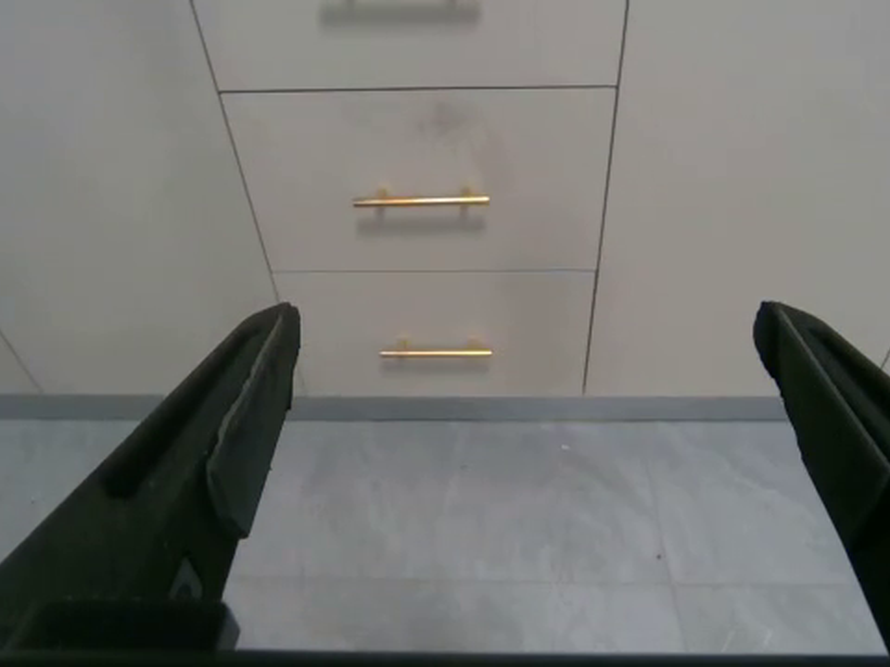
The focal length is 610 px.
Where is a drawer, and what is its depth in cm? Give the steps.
Pixel: (508, 145)
Endpoints: (247, 179), (605, 179)
Span in pixels = 605 - 247 = 358 px
Real span ≈ 42.1 cm
Distance = focal length · real span / span in pixels = 610 · 42.1 / 358 = 71.7 cm
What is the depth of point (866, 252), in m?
0.793
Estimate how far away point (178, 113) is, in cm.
65.5
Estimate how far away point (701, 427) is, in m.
0.960
